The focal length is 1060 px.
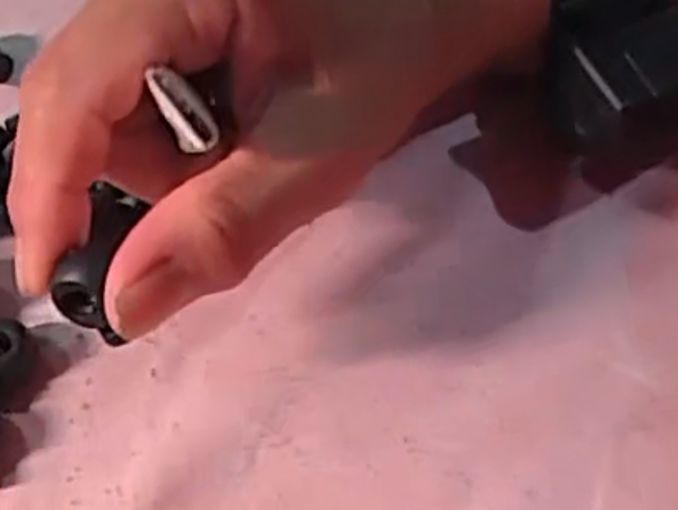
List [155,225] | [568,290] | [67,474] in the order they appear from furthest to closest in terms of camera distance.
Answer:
[568,290] → [67,474] → [155,225]

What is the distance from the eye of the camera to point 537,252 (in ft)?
0.979

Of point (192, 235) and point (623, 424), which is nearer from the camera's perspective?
point (192, 235)

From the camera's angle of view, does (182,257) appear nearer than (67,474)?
Yes

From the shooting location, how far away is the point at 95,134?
22.1 cm

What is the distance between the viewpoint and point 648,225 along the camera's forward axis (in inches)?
11.89

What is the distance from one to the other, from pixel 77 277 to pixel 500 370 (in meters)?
0.114

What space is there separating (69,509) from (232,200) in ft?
0.294

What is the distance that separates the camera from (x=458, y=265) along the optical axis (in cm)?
29.6

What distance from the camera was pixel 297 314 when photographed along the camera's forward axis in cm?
28.5

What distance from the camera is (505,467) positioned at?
0.264 metres

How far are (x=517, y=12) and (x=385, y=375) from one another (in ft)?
0.339

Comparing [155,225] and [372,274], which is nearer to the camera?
[155,225]

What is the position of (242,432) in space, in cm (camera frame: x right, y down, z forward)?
(-2.4, 4.4, 26.7)

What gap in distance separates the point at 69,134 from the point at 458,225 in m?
0.125

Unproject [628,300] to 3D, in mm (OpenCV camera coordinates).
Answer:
(79, 12, 288)

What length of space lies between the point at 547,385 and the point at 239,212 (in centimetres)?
10.0

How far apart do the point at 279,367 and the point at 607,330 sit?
88 millimetres

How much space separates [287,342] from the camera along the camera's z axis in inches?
11.03

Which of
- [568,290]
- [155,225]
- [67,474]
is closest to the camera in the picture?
[155,225]

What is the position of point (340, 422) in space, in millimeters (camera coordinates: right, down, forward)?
(0, 42, 269)

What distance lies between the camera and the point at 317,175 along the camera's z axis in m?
0.237

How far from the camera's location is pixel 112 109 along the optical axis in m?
0.220
